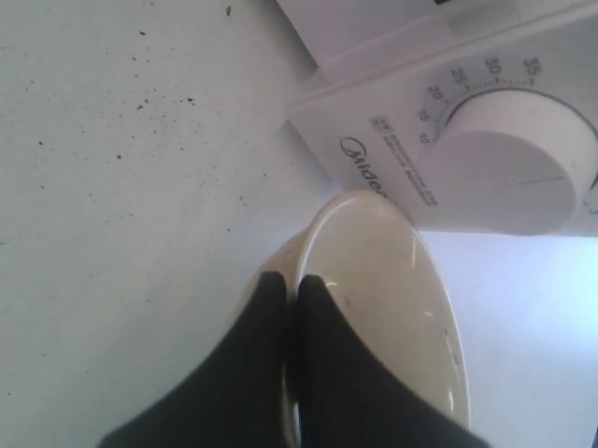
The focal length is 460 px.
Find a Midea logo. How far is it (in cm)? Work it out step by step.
Pixel: (351, 147)
Edge pixels: (344, 137), (381, 184)
Span in the image = √((381 − 344)² + (184 − 137)²) = 60 px
Physical span ≈ 2.4 cm
Distance from the camera = focal length × physical span ÷ span in the image = 460 × 2.4 ÷ 60 = 18.4 cm
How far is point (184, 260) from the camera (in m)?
0.188
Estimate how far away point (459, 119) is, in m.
0.134
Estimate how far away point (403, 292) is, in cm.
18.7
